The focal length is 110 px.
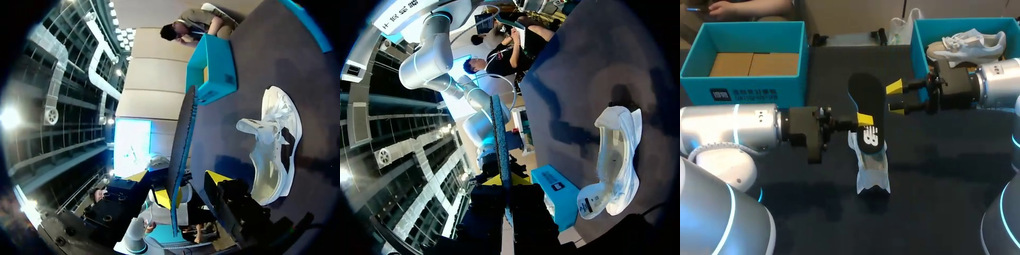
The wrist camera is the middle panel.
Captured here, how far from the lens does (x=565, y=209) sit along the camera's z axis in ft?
1.182

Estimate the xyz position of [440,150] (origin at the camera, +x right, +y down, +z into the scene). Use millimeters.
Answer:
(-4135, 1244, 5841)

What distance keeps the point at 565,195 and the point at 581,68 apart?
0.482m

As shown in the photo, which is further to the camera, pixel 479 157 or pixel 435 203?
pixel 435 203

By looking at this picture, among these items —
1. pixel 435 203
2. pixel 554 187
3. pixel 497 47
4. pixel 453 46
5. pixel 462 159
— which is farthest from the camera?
pixel 462 159

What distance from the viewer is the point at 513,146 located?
1751 mm

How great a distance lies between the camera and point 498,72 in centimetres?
119.1

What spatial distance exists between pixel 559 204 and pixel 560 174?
0.735 feet

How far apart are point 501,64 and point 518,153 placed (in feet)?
6.491

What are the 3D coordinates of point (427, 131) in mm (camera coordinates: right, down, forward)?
(-4562, 79, 5096)

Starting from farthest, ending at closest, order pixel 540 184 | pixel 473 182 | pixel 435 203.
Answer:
pixel 435 203, pixel 540 184, pixel 473 182

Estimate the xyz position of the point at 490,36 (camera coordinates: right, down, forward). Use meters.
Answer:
(-0.316, -1.569, 1.378)

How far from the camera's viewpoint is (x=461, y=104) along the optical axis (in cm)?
173.9

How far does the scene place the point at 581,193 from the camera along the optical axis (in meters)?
0.160

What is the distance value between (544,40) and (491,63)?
0.684m

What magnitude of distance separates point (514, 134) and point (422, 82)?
1644mm

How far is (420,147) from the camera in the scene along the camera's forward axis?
12.758 ft

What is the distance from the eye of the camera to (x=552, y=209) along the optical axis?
1.653ft

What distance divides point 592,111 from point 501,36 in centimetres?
189.2

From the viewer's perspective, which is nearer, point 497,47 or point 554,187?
point 554,187

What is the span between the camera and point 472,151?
2.419 metres

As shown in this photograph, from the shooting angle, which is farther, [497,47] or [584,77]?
[497,47]

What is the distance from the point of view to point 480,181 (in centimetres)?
22.7
